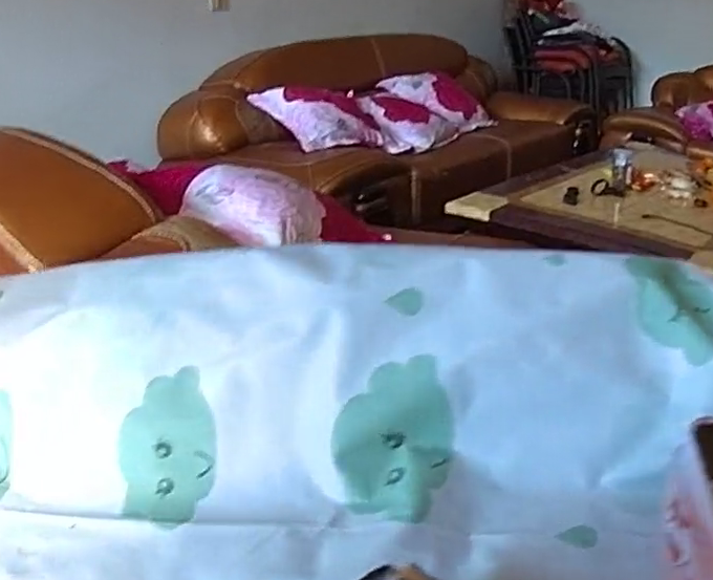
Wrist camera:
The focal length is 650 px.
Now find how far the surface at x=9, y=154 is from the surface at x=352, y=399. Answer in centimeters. 115
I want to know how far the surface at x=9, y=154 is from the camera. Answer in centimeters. 111
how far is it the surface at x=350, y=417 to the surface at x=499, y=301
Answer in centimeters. 7
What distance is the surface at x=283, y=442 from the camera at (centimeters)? 23
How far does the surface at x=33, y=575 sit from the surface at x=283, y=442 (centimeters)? 11
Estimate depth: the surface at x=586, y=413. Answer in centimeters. 22
